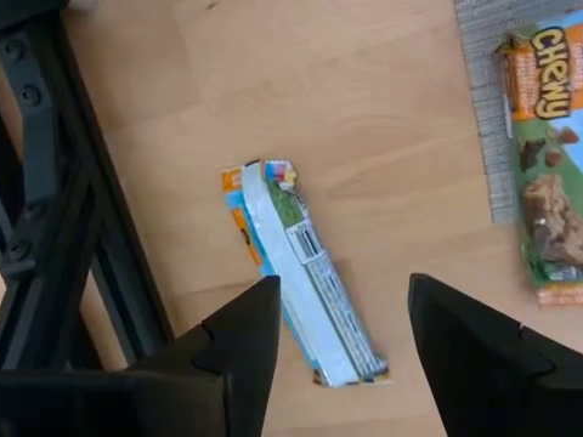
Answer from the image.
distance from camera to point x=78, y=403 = 3.7 cm
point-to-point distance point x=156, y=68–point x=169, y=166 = 5.0 cm
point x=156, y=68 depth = 19.9 cm
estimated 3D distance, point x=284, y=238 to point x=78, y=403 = 16.1 cm
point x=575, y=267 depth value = 18.3 cm
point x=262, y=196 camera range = 19.5 cm
